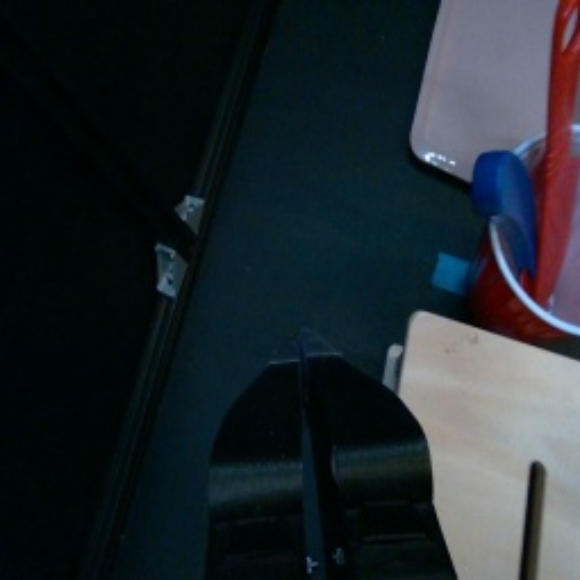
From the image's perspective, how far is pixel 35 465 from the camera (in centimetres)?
26.1

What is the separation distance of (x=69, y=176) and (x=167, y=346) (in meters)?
0.14

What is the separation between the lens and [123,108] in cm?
27.0

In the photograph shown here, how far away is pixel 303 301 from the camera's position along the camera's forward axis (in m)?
0.34

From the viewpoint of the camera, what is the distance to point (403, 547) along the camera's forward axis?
0.07 metres

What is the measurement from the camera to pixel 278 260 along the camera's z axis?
34.7cm

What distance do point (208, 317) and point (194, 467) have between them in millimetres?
104

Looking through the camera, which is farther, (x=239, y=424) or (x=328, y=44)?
(x=328, y=44)

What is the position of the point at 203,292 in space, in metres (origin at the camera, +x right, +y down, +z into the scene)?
(-0.085, 0.002, 0.351)

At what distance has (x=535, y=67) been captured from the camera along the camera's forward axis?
35.3 cm

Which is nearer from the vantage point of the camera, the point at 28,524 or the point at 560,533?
the point at 560,533

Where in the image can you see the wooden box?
(490, 433)

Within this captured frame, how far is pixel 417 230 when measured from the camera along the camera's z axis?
0.34 meters

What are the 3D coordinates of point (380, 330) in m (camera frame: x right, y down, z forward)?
(0.082, 0.028, 0.321)

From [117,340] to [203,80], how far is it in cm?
20.0

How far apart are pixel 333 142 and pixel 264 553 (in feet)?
1.11

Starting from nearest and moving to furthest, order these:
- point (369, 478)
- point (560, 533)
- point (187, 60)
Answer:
1. point (369, 478)
2. point (560, 533)
3. point (187, 60)

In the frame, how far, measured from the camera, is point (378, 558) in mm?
65
